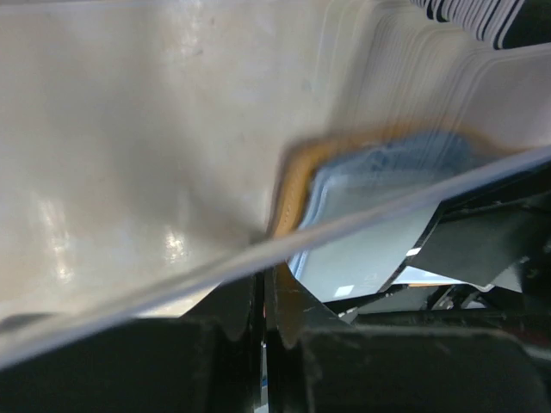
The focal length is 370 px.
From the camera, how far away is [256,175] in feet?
0.388

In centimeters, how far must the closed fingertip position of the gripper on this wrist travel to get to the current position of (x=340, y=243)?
3.5

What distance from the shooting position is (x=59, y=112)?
2.96 inches

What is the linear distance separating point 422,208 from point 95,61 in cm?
13.9

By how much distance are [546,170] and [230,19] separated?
0.133 meters

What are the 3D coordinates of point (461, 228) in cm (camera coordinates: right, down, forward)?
(7.8, 0.9, 15.7)

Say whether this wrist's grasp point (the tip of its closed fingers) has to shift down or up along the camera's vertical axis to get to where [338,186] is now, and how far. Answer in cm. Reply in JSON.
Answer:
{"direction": "up", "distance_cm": 2.7}

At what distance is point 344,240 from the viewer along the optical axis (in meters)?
0.159

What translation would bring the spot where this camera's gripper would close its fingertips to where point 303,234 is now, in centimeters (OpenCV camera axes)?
(1.6, -0.8, 0.2)

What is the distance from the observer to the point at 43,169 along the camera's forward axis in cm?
8.2

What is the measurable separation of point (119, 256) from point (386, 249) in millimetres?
118

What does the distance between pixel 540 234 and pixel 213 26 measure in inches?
5.78

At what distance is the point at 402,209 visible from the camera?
0.160m

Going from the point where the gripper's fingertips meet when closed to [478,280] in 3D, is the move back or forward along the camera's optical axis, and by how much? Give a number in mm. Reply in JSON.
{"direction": "forward", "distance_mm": 28}

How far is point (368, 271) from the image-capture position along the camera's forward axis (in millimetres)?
186

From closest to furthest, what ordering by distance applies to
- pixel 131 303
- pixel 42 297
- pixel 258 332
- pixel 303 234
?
pixel 258 332 < pixel 42 297 < pixel 131 303 < pixel 303 234

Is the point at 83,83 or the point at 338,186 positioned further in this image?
the point at 338,186

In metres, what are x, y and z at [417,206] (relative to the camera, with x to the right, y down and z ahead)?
(0.061, 0.000, 0.163)

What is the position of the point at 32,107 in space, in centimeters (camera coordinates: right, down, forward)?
(-4.9, -2.0, 7.2)

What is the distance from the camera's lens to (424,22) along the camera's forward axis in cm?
10.8

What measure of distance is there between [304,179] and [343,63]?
4.1cm

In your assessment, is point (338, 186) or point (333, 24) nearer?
point (333, 24)

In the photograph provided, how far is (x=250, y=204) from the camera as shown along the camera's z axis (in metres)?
0.126

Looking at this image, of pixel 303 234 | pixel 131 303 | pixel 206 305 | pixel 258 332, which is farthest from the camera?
pixel 303 234

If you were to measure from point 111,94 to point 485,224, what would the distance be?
144 mm

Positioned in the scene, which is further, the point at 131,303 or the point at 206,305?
the point at 131,303

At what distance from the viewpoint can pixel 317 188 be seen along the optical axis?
0.136 metres
